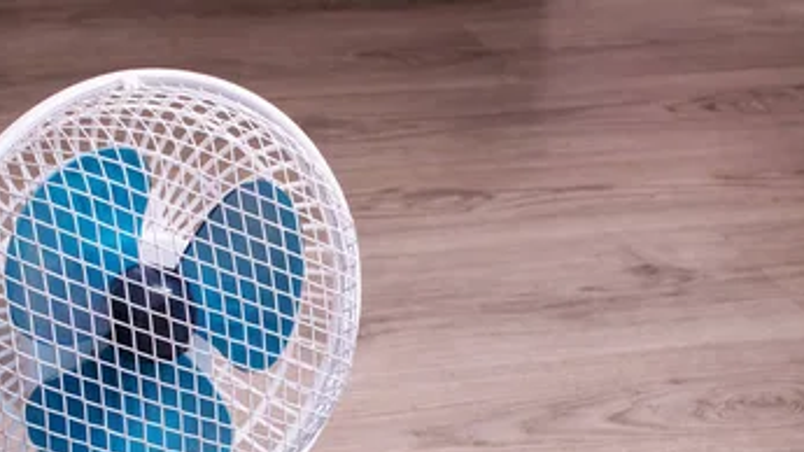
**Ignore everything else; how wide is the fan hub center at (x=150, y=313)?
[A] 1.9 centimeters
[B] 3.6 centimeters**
[B] 3.6 centimeters

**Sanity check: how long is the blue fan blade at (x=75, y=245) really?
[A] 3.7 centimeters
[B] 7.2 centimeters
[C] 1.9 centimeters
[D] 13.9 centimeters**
[B] 7.2 centimeters

